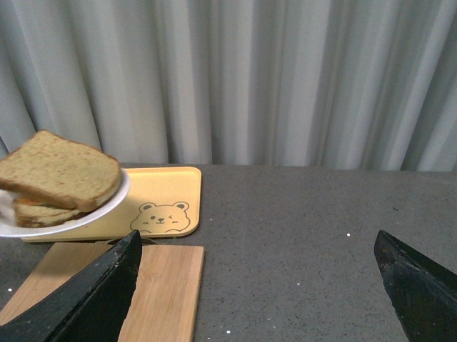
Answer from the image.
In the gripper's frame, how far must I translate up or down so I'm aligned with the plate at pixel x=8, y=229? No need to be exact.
down: 15 centimetres
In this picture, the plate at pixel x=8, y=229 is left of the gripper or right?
left
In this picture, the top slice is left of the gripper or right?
left
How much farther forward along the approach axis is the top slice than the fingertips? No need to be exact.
around 24 centimetres
